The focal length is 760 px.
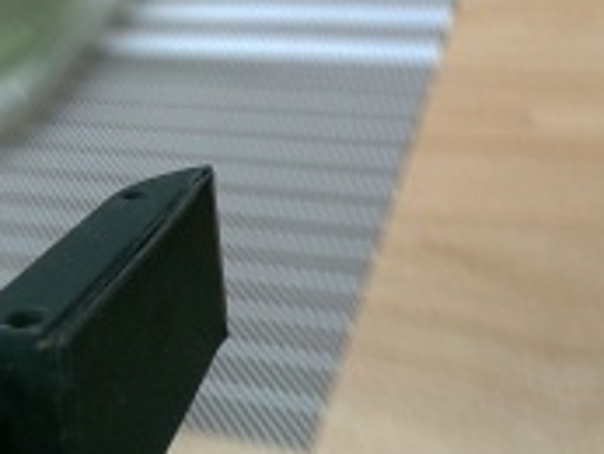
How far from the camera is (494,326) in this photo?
209mm

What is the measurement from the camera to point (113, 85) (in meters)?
0.33

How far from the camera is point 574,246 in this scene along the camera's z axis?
0.22 m

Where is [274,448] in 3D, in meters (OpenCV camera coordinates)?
(-0.006, 0.057, 0.209)

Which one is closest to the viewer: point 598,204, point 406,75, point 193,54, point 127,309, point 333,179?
point 127,309

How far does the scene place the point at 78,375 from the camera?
0.07 meters

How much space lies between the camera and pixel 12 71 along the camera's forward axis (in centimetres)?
34.4

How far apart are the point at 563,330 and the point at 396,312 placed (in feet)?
0.16

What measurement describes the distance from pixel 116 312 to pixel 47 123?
0.867ft

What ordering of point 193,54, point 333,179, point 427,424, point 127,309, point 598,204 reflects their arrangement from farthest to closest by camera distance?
1. point 193,54
2. point 333,179
3. point 598,204
4. point 427,424
5. point 127,309

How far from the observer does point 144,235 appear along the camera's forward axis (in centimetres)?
8.1

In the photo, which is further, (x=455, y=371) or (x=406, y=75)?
(x=406, y=75)

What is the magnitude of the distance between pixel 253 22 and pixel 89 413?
0.28 m

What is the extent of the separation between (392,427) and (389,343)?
0.080ft

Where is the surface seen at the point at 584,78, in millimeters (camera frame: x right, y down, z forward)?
(101, -53, 256)

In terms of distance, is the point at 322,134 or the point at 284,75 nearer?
the point at 322,134

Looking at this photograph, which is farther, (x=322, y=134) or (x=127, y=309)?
(x=322, y=134)

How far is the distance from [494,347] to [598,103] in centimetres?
10.0

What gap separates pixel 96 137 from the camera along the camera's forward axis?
0.31 metres

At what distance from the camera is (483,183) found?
0.788 feet

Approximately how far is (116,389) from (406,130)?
0.20 metres

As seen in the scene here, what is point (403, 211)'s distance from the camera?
0.798 ft

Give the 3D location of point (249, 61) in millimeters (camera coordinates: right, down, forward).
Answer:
(-20, -67, 312)
